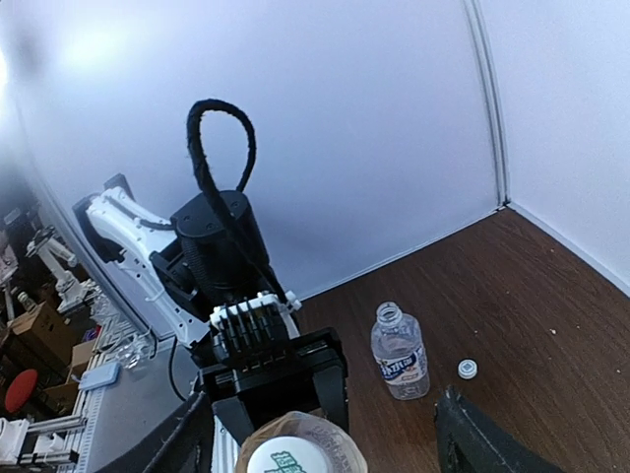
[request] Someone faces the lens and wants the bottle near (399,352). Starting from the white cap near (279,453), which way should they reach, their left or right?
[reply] Left
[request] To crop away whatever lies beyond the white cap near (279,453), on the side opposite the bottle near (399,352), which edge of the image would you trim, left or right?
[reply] Left
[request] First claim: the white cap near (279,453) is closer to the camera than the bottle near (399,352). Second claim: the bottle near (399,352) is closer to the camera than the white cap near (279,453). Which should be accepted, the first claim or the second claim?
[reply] The first claim
